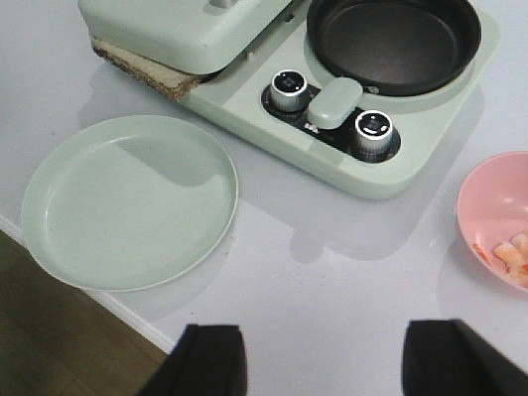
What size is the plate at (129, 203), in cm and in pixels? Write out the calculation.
Physical size ~ 18.1 cm
Opposite edges: (23, 203), (236, 203)
Size in the image = 236 - 23 = 213 px
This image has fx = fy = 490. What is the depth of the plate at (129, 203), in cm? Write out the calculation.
Distance = focal length * physical size / size in the image = 490 * 18.1 / 213 = 41.6 cm
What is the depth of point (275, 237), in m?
0.44
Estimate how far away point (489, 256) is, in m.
0.42
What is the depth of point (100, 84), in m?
0.53
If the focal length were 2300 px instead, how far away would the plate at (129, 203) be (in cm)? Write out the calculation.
Distance = focal length * physical size / size in the image = 2300 * 18.1 / 213 = 195.4 cm
